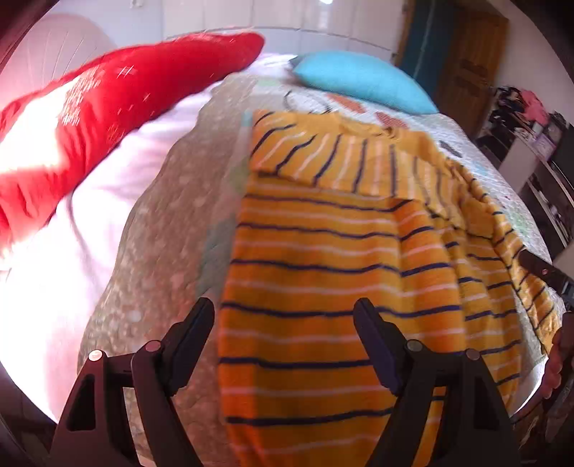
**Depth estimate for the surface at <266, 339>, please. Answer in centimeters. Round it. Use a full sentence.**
The surface at <266, 339> has a depth from the camera of 14 centimeters.

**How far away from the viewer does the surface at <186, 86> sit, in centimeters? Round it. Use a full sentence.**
Along the camera's viewing axis, the surface at <186, 86> is 40 centimeters out.

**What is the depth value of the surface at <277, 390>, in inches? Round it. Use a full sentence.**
Looking through the camera, the surface at <277, 390> is about 5 inches away.

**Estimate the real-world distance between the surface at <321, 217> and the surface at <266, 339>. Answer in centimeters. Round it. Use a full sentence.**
In the real scene, the surface at <321, 217> and the surface at <266, 339> are separated by 13 centimeters, point to point.

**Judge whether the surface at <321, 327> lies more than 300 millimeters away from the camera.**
nope

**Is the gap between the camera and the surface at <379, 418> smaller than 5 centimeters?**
nope

